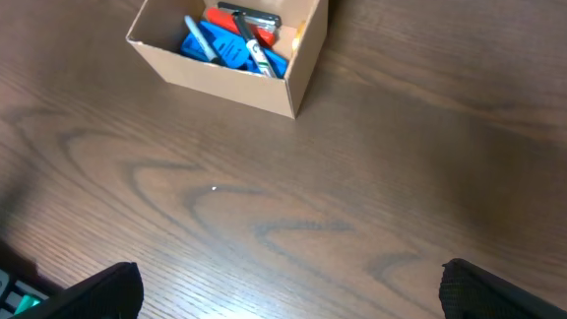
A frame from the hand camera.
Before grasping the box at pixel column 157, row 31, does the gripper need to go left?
yes
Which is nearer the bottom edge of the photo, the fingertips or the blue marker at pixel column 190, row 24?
the fingertips
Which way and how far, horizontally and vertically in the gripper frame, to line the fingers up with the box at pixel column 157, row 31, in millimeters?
left 164mm, then up 60mm
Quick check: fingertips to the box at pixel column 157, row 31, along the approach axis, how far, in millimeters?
356mm
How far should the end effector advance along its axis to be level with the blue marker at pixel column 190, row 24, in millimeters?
387mm
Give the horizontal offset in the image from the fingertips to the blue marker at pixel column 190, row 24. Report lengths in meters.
left 0.131m
